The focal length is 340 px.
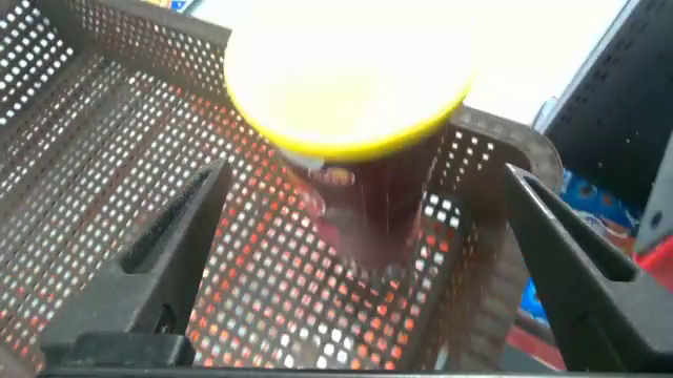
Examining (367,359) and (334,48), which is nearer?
(334,48)

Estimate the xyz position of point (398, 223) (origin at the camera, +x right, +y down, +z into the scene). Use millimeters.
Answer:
(23, 11, 129)

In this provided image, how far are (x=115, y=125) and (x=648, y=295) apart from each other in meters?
0.444

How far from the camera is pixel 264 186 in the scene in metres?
0.317

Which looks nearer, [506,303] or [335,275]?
[506,303]

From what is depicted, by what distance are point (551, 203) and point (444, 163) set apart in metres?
0.162

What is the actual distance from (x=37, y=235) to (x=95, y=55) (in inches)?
9.05

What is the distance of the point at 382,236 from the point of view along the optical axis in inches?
5.37

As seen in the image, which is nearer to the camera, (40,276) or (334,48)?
(334,48)

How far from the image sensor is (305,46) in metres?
0.089

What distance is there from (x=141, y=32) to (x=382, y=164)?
0.369 meters

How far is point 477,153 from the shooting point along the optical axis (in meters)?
0.238

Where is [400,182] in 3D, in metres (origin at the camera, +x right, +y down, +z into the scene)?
(0.018, -0.003, 0.098)

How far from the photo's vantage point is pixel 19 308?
0.306m

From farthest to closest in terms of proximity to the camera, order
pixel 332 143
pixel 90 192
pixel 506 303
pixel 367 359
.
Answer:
pixel 90 192, pixel 367 359, pixel 506 303, pixel 332 143

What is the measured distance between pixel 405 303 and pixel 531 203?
0.571ft

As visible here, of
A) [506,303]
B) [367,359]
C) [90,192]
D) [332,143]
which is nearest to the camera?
[332,143]

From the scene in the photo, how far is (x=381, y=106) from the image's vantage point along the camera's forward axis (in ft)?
0.261

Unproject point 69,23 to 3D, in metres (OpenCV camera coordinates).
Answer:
(-0.308, -0.196, 0.389)

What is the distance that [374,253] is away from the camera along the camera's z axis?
0.158 m

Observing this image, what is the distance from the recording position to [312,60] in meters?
0.087

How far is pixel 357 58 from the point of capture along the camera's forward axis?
8.6cm

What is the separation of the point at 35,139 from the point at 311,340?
1.278 feet
